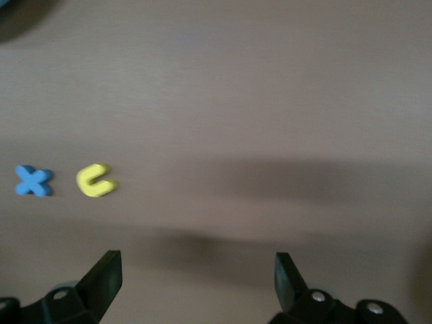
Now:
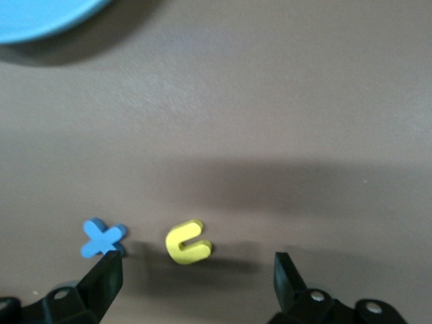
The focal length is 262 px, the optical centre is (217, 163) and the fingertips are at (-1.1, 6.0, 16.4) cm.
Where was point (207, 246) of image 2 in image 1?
[111, 183]
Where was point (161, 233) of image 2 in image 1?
[77, 174]
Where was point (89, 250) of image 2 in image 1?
[22, 189]
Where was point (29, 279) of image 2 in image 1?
out of view
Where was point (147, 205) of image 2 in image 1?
[65, 153]
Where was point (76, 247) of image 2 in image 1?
[12, 186]
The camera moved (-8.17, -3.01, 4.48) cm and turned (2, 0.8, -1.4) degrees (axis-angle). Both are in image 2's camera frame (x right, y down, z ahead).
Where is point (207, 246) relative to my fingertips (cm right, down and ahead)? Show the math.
Same point in image 1: (111, 183)
Lens distortion: small
With the camera's turn undone = (111, 183) rotated by (-2, -0.8, 1.4) degrees = (106, 190)
Shift in x = 106 - 207 = -101 px
Pixels from centre = 106 - 217 = -111 px
Depth = (focal length × move right - pixels from centre × move ahead) / shift = (262 × (-8.17) - (-111) × 4.48) / (-101) = (-2140.54 - (-497.28)) / (-101) = -1643.26 / (-101) = 16.3 cm
Right of the camera = (x - centre x) × depth / focal length = (207 - 217) × 16.3 / 262 = -0.6 cm
Down from the camera = (y - centre y) × depth / focal length = (246 - 163) × 16.3 / 262 = 5.2 cm
From the fingertips = (right, down, depth) - fingertips = (-0.6, 5.2, 16.3) - (-1.1, 6.0, 16.4) = (0.5, -0.8, -0.1) cm
Between the fingers? yes
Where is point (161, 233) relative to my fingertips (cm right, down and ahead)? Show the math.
Same point in image 1: (77, 174)
Lens distortion: small
With the camera's turn undone = (77, 174) rotated by (-2, -0.8, 1.4) degrees = (72, 180)
Shift in x = 72 - 161 = -89 px
Pixels from centre = 72 - 217 = -145 px
Depth = (focal length × move right - pixels from centre × move ahead) / shift = (262 × (-8.17) - (-145) × 4.48) / (-89) = (-2140.54 - (-649.6)) / (-89) = -1490.94 / (-89) = 16.8 cm
Right of the camera = (x - centre x) × depth / focal length = (161 - 217) × 16.8 / 262 = -3.6 cm
Down from the camera = (y - centre y) × depth / focal length = (233 - 163) × 16.8 / 262 = 4.5 cm
From the fingertips = (right, down, depth) - fingertips = (-3.6, 4.5, 16.8) - (-1.1, 6.0, 16.4) = (-2.5, -1.5, 0.4) cm
Between the fingers? maybe
